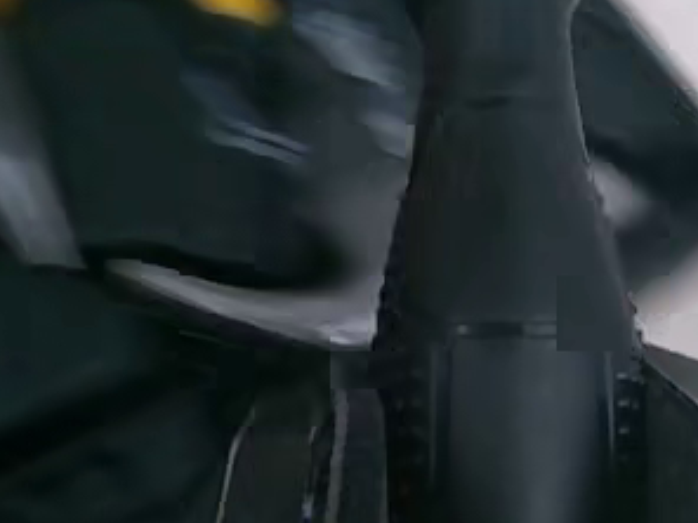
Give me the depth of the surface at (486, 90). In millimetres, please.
99 millimetres

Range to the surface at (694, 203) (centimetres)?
21.6 centimetres

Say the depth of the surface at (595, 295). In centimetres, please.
8.6 centimetres

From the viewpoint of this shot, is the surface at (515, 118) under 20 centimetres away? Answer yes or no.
Yes

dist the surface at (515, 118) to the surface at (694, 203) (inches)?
5.4 inches

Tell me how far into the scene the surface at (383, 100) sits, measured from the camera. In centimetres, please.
21.2 centimetres

